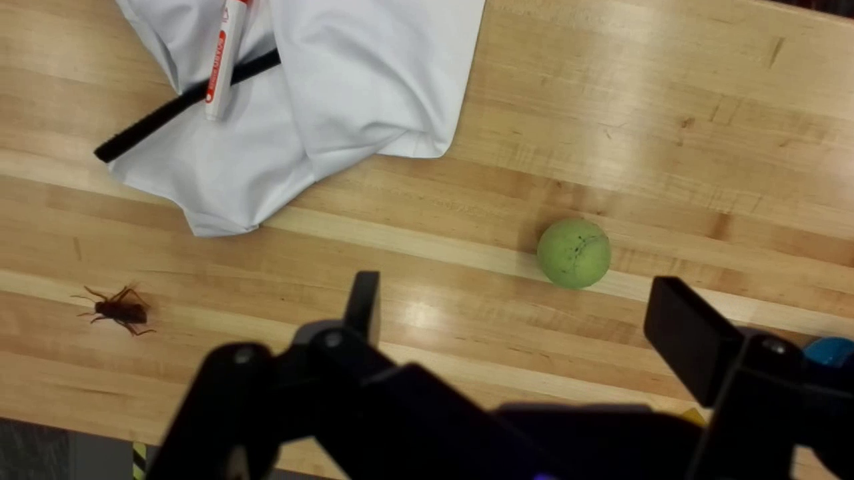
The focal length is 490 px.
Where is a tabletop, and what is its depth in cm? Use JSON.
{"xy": [668, 134], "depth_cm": 44.6}
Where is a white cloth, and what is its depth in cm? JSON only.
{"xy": [373, 80], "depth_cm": 40.8}
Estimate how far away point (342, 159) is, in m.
0.44
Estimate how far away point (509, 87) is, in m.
0.44
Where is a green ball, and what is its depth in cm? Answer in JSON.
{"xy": [574, 253], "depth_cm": 42.6}
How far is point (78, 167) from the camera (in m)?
0.46
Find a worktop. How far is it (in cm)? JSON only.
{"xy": [668, 167], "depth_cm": 45.6}
